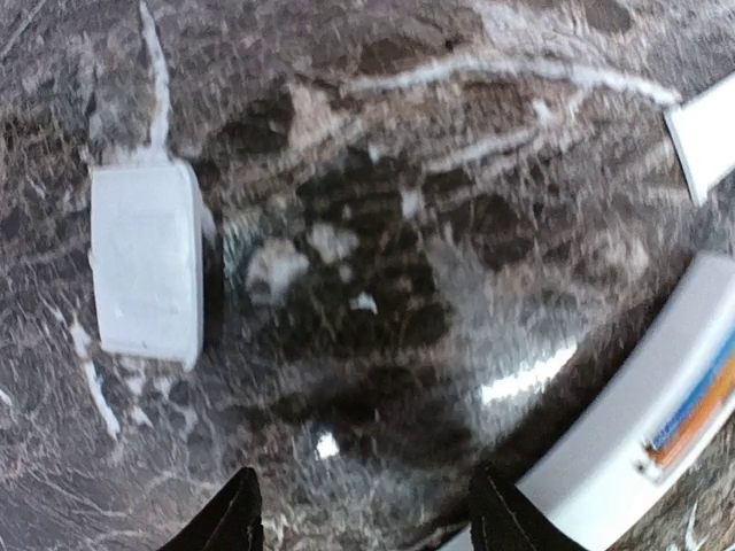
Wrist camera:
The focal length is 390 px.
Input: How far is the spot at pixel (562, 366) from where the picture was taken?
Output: about 93 millimeters
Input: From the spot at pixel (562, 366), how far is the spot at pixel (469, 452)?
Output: about 35 millimeters
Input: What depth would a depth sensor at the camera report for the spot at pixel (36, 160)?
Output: about 86 millimeters
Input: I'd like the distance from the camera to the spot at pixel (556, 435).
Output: about 97 millimeters
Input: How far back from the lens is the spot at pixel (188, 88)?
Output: about 82 millimeters
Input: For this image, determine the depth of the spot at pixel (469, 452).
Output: about 99 millimeters
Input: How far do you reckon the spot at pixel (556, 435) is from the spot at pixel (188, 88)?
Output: about 135 millimeters
